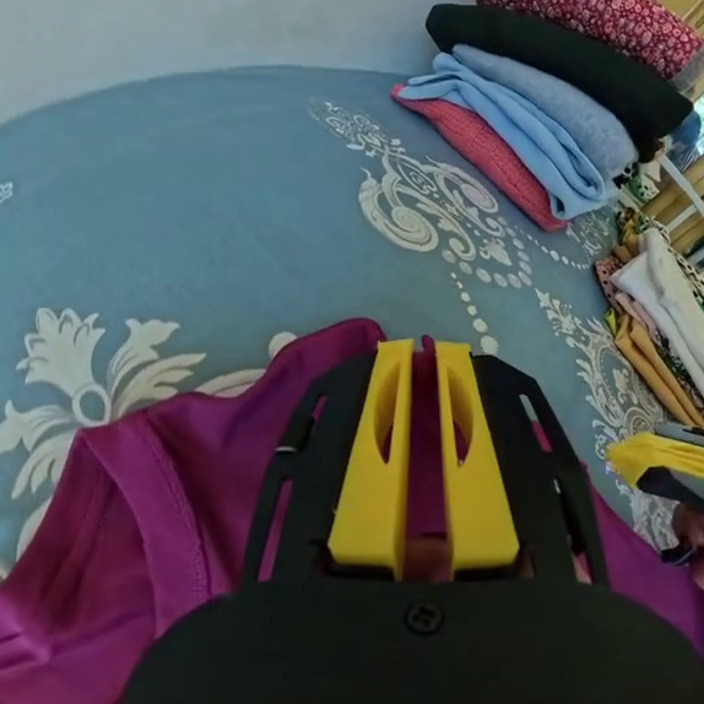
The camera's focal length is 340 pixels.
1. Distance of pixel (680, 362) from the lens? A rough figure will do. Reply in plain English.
The distance between the lens and pixel (680, 362) is 42 cm.
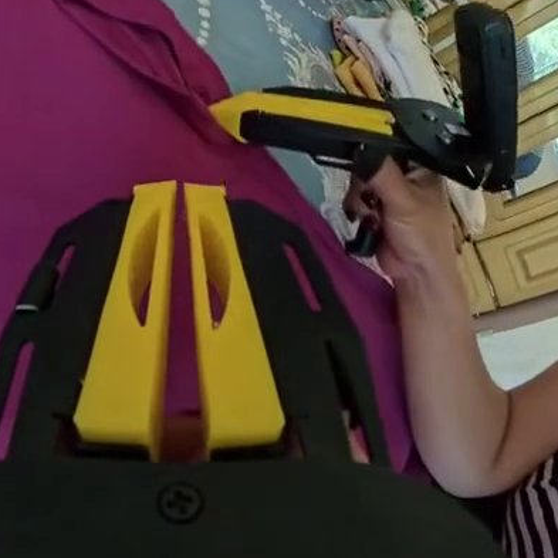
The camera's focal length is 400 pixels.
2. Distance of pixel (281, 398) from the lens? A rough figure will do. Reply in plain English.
The distance between the lens and pixel (281, 398) is 7 cm.
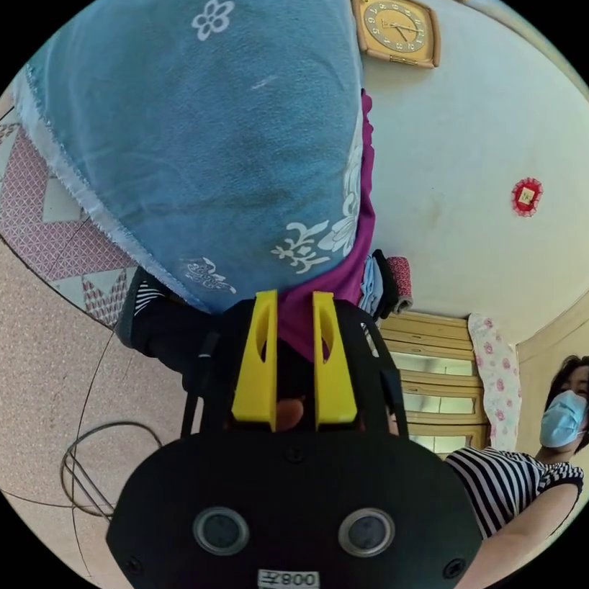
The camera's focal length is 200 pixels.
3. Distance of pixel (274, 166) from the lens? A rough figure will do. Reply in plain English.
The distance between the lens and pixel (274, 166) is 11 cm.
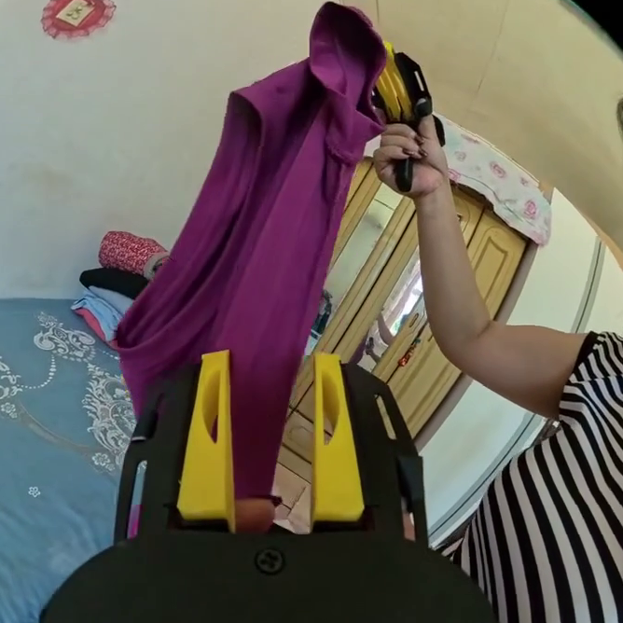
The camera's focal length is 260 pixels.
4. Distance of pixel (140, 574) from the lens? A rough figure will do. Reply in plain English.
The distance between the lens and pixel (140, 574) is 3 cm.
